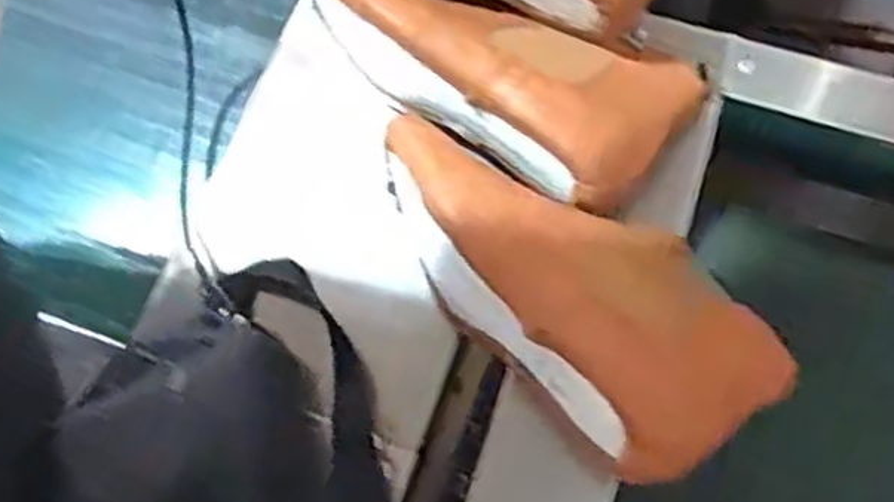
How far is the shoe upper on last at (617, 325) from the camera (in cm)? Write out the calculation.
Edges: (400, 116), (732, 437)
Real size ~ 27.7 cm
Size in the image = sqrt((732 - 400)**2 + (437 - 116)**2) = 462 px
Focal length ~ 960 px
Distance = focal length * real size / size in the image = 960 * 27.7 / 462 = 57.6 cm
